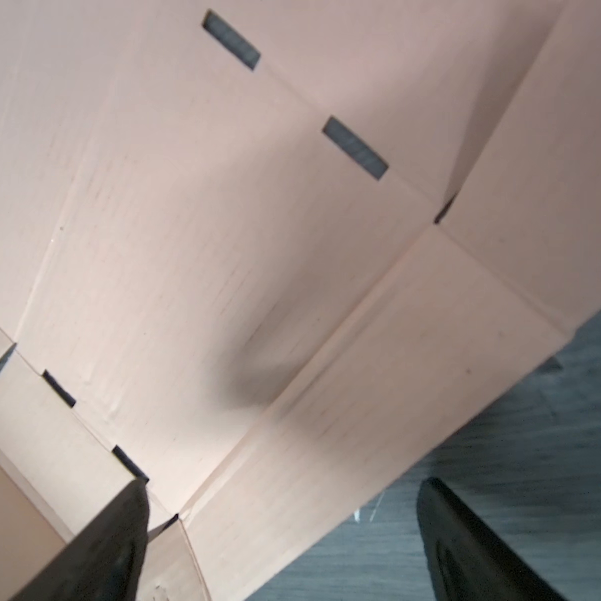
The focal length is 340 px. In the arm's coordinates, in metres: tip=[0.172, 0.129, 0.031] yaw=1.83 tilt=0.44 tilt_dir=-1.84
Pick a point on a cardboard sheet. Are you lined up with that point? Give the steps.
Cardboard sheet: pixel (243, 234)
Where the gripper would land: (307, 445)
Error right in the picture ≈ -0.022 m
Error up in the picture ≈ 0.066 m
Picture right, in the arm's axes = (cos(yaw), sin(yaw)) = (cos(1.83), sin(1.83)) = (-0.256, 0.967)
Picture up, in the arm's axes = (-sin(yaw), cos(yaw)) = (-0.967, -0.256)
Move = error right × picture right + error up × picture up = -0.022 × (-0.256, 0.967) + 0.066 × (-0.967, -0.256) = (-0.058, -0.038) m
Goal = tip + move = (0.172, 0.129) + (-0.058, -0.038) = (0.114, 0.091) m
Length of the move = √((-0.058)² + (-0.038)²) = 0.069 m
Lined up (within 0.02 m)? 0.069 ≥ 0.02, so no
